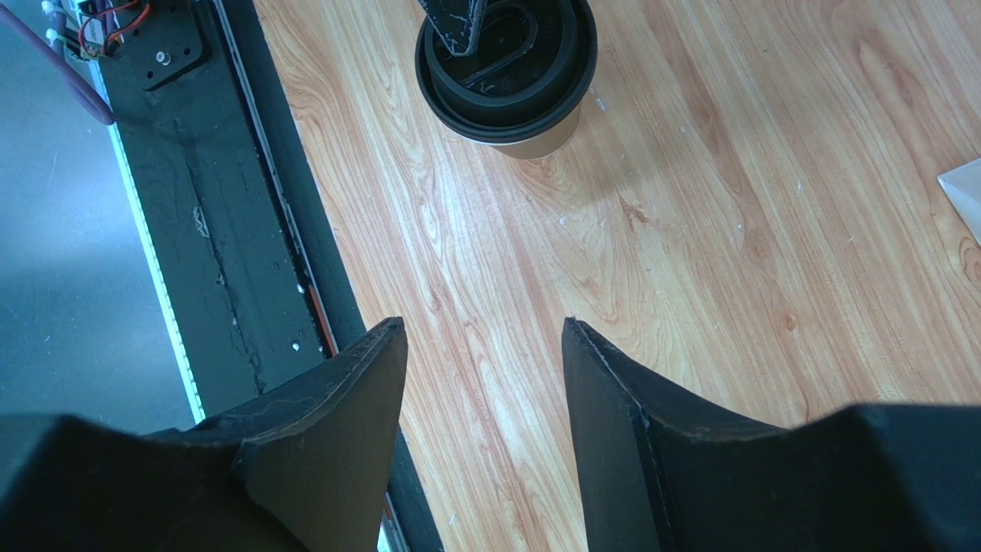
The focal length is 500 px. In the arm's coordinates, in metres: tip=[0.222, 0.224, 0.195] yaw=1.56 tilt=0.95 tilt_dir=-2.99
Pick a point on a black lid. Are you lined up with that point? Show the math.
Black lid: at (502, 93)
Spot straight below the gripper: (545, 314)
Gap right in the picture ≈ -0.007 m
Gap up in the picture ≈ 0.104 m
Picture right, in the arm's axes = (cos(yaw), sin(yaw)) = (cos(1.56), sin(1.56)) = (0.011, 1.000)
Picture up, in the arm's axes = (-sin(yaw), cos(yaw)) = (-1.000, 0.011)
Move = gap right * picture right + gap up * picture up = -0.007 * (0.011, 1.000) + 0.104 * (-1.000, 0.011) = (-0.104, -0.006) m
New position = tip + move = (0.222, 0.224) + (-0.104, -0.006) = (0.118, 0.218) m
Length of the move = sqrt((-0.104)^2 + (-0.006)^2) = 0.104 m
Lined up (within 0.02 m)? 0.104 >= 0.02, so no
